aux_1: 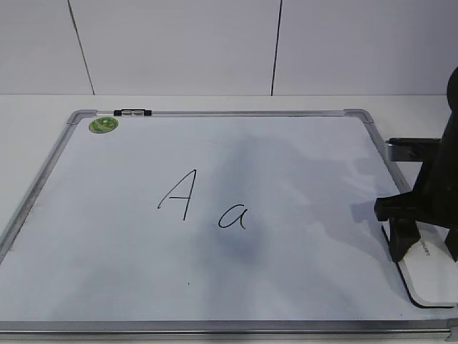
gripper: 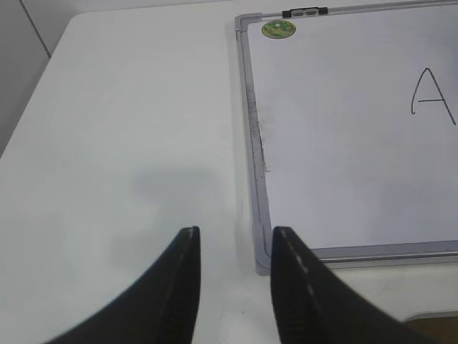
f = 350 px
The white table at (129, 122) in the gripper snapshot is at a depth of 0.479 m.
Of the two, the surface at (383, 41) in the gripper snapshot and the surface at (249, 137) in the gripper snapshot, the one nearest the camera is the surface at (249, 137) in the gripper snapshot.
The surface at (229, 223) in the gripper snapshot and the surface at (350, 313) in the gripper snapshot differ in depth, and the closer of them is the surface at (350, 313) in the gripper snapshot.
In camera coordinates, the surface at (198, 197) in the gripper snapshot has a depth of 0.392 m.
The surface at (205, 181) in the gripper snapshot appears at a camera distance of 0.404 m.
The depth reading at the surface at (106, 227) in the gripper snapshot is 0.378 m.
